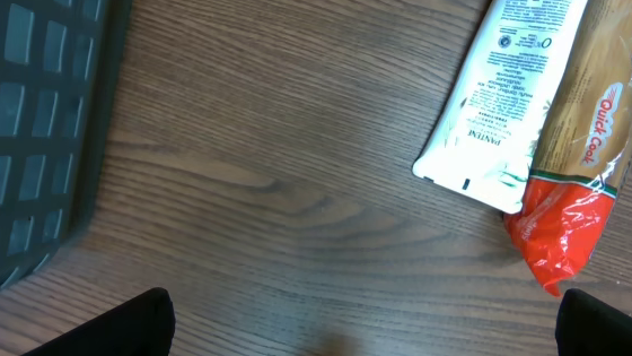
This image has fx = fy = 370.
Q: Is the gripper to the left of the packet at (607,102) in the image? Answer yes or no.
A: yes
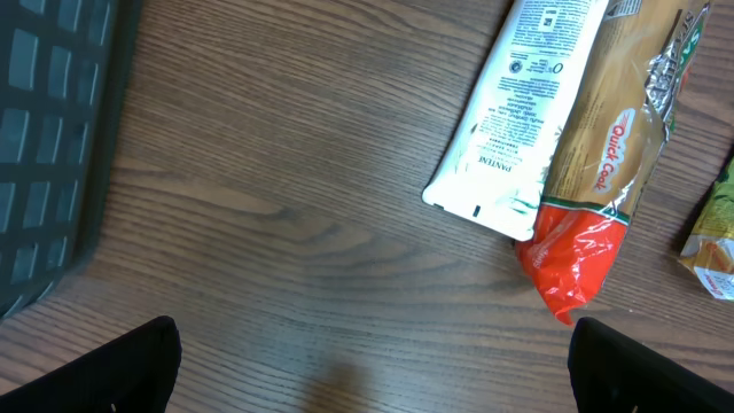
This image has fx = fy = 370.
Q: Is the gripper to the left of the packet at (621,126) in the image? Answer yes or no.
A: yes
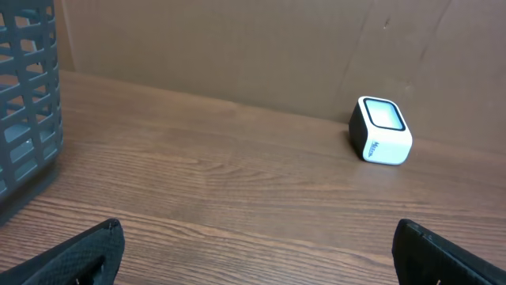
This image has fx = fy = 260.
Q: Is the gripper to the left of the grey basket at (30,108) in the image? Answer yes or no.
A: no
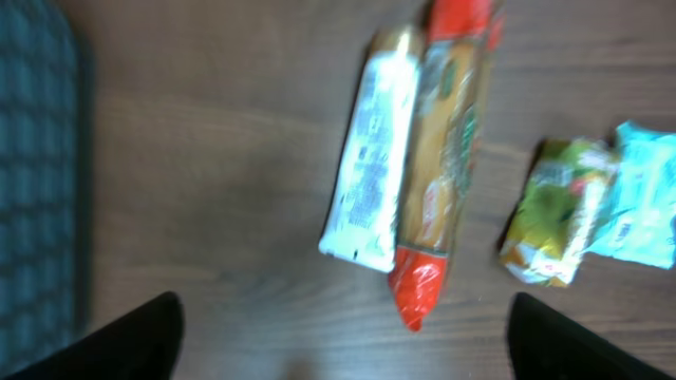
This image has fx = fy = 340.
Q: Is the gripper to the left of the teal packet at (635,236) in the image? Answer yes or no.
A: yes
